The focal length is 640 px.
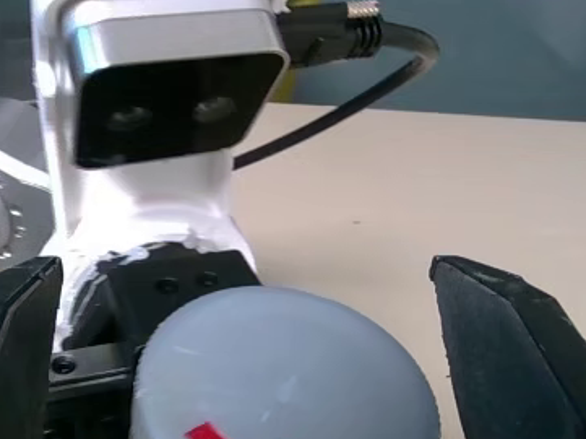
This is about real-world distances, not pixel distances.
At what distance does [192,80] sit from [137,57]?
1.3cm

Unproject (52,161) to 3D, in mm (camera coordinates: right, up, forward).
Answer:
(-60, 15, 154)

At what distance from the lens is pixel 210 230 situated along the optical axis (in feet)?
0.572

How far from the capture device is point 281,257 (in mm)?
440

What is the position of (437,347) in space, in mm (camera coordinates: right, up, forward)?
(80, -72, 376)

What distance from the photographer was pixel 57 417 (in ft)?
0.389

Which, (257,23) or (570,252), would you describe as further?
(570,252)

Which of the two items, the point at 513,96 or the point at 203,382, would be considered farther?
the point at 513,96

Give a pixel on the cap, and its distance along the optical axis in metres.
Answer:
(284, 421), 0.097 metres

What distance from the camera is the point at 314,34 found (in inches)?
5.74

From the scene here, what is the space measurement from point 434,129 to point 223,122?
552mm

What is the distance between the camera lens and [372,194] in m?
0.532

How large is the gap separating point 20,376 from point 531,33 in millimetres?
1369

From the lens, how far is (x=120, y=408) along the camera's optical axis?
12.4 centimetres

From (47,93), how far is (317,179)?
41.8 centimetres

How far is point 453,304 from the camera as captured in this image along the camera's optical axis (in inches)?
4.72

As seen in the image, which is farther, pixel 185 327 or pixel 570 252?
pixel 570 252

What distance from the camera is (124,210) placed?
0.545 feet
